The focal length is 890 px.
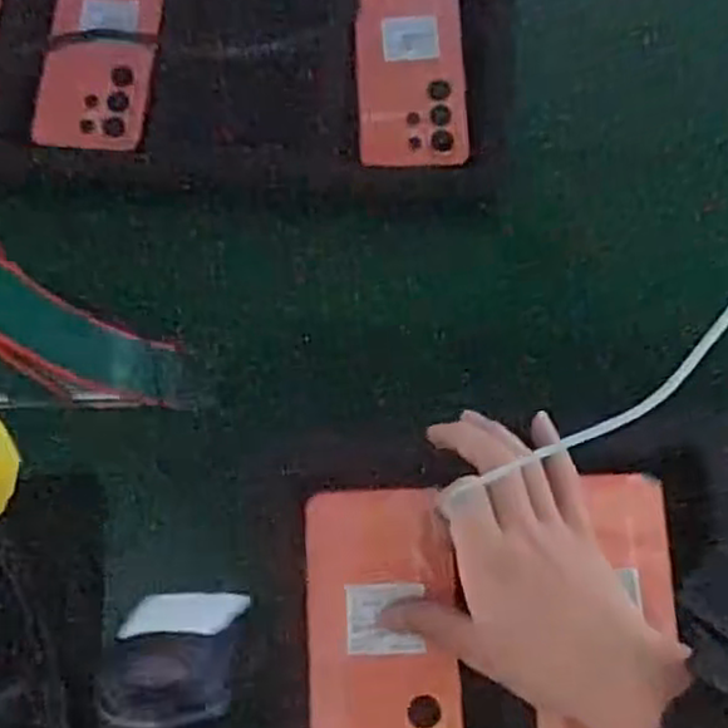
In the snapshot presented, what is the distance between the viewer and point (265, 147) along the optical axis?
2.102 feet

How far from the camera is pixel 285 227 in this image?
24.52 inches

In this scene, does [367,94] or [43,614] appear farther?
[367,94]

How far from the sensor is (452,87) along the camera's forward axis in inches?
25.49

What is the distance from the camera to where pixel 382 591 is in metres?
0.456

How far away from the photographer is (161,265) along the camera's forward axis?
604 mm

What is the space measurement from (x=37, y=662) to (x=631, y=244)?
457mm

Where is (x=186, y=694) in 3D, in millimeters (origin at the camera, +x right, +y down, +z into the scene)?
(-76, 142, 379)

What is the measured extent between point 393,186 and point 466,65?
0.350 feet

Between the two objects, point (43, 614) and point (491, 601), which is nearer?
point (491, 601)

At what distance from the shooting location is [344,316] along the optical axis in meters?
0.612

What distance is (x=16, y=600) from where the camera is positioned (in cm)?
55.9

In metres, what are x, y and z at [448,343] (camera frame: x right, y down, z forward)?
(0.058, -0.014, 0.604)

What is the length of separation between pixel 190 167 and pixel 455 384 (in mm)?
241

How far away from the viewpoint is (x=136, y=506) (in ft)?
1.915

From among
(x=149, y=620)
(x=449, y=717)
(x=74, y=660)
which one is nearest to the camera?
(x=149, y=620)

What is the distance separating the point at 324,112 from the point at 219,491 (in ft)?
0.918

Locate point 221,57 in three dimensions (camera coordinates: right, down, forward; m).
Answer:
(-0.102, -0.221, 0.651)

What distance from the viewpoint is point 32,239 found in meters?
0.596

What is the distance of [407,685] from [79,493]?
256 mm

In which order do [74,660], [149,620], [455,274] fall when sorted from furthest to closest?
1. [455,274]
2. [74,660]
3. [149,620]

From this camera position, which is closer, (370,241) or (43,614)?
(43,614)

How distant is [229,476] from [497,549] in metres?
0.244
